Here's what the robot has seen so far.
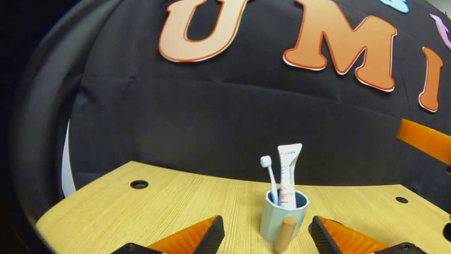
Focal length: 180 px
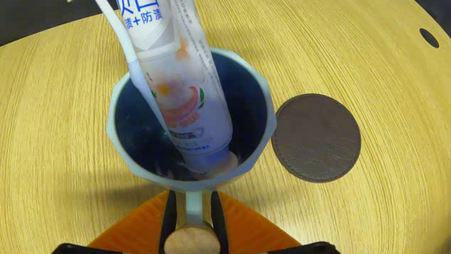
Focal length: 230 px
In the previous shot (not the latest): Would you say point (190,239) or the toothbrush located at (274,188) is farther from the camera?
The toothbrush located at (274,188)
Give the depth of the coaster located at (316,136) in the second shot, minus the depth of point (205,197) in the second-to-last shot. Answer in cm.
-20.5 cm
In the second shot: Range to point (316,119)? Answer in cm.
Around 22.6 cm
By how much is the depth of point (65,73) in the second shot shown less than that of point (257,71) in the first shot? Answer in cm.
21.8 cm
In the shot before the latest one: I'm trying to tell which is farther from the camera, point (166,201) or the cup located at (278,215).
Point (166,201)
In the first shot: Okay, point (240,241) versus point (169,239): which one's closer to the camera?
Point (169,239)
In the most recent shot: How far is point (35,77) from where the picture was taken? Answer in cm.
Around 22.6 cm
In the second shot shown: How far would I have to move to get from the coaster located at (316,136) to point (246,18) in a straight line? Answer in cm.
Around 20.1 cm
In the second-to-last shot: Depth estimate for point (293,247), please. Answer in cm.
Around 23.1 cm
